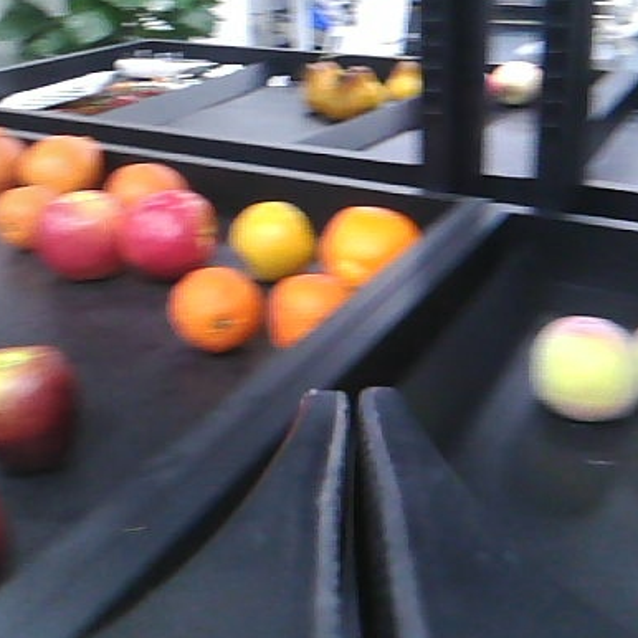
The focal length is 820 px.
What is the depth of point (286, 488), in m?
0.088
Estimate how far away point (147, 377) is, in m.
0.688
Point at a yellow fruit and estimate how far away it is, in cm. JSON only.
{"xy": [271, 235], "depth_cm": 82.8}
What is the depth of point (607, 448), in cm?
59.3
